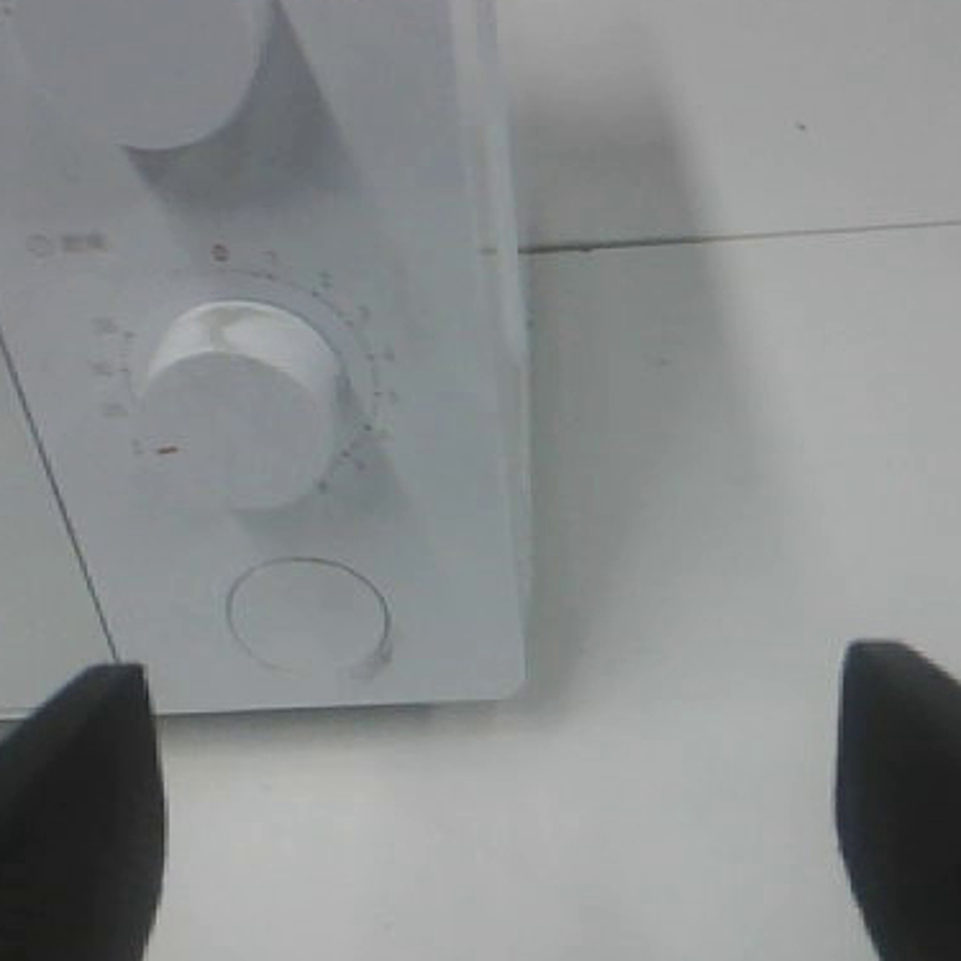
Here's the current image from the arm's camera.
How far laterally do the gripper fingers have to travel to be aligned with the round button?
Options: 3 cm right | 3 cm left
3 cm left
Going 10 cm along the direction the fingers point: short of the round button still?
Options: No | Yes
Yes
